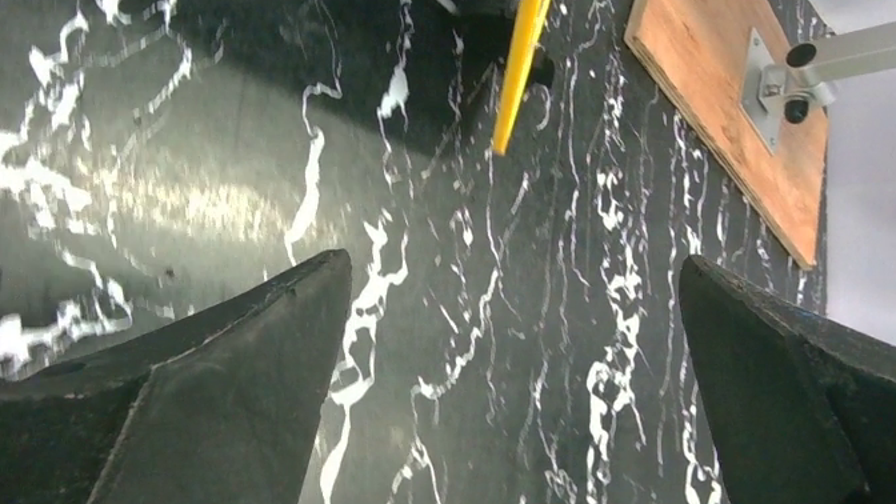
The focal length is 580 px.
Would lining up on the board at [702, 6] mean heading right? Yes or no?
Yes
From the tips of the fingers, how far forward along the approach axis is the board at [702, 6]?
Close to 37.6 centimeters.
